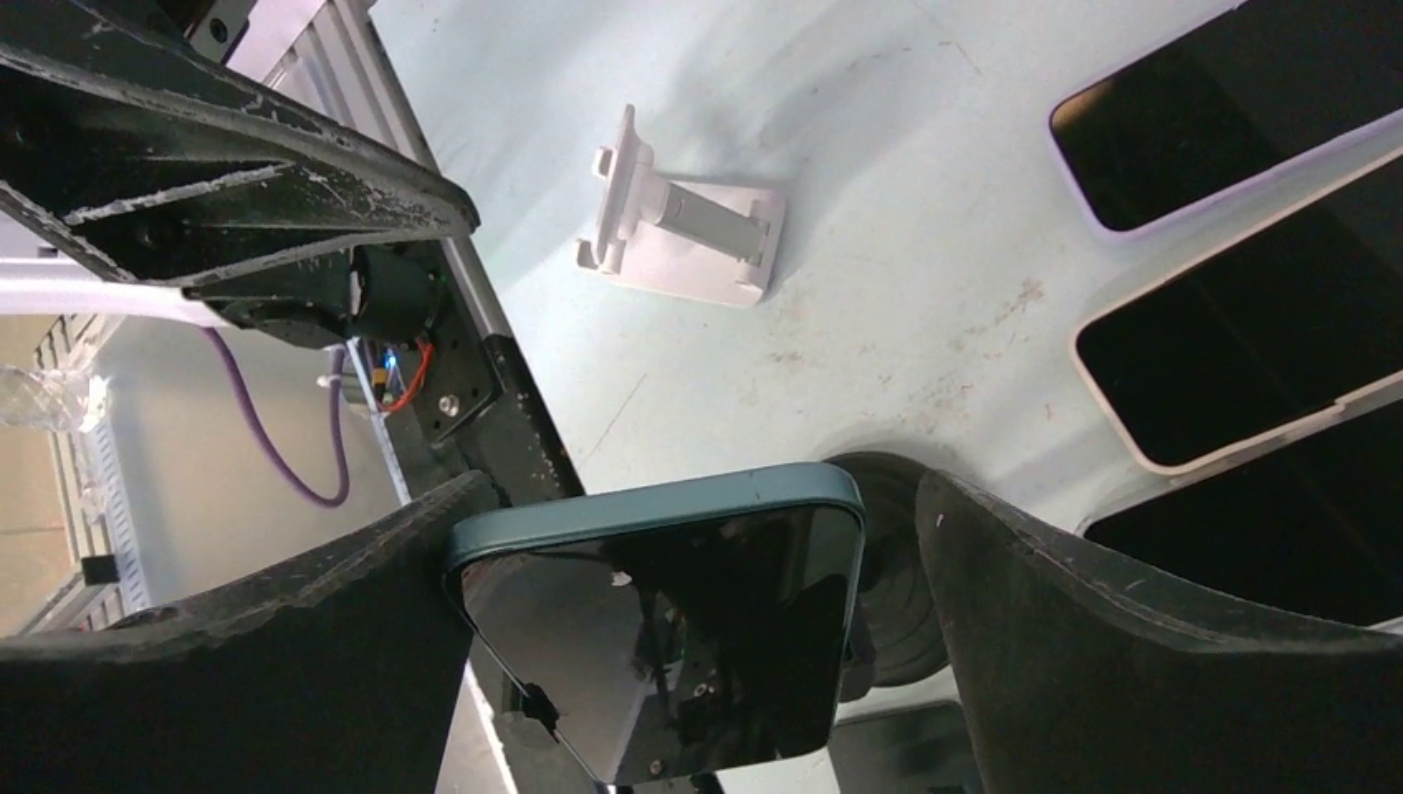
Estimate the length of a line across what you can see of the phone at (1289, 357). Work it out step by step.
Real size: about 7.5 cm
Endpoints: (1231, 245), (1322, 418)
Size in the image = sqrt((1322 - 1231)^2 + (418 - 245)^2) = 195 px
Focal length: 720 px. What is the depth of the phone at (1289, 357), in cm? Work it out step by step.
Depth = focal length * real size / size in the image = 720 * 7.5 / 195 = 27.7 cm
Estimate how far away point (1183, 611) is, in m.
0.074
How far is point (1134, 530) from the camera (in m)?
0.294
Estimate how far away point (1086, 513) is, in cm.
31.2
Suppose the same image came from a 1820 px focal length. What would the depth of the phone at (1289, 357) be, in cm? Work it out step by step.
Depth = focal length * real size / size in the image = 1820 * 7.5 / 195 = 70.0 cm
